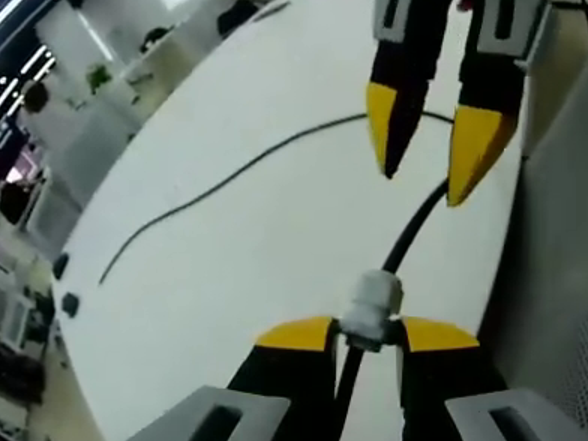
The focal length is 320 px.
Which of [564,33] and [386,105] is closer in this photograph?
[386,105]

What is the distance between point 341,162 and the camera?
0.42m

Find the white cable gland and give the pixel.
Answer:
[371, 305]

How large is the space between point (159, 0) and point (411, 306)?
14.928 ft

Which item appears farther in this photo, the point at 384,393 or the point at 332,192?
the point at 332,192

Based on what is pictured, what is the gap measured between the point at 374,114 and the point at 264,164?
15.22 inches

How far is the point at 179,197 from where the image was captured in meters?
0.61

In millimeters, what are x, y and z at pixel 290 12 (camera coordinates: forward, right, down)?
(983, -49, -747)

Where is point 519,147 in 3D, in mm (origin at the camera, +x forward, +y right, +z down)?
(287, 254, -78)

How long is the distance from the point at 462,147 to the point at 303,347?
0.310 ft

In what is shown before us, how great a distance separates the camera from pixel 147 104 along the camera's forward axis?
4026 millimetres

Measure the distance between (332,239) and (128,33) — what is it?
18.024 feet

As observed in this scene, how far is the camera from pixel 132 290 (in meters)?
0.54

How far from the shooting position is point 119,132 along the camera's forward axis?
1251 mm

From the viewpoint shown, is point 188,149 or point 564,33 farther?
point 564,33

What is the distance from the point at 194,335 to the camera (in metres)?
0.40

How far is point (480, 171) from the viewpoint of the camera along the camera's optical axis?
0.360 ft

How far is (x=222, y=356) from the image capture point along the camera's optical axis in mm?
363
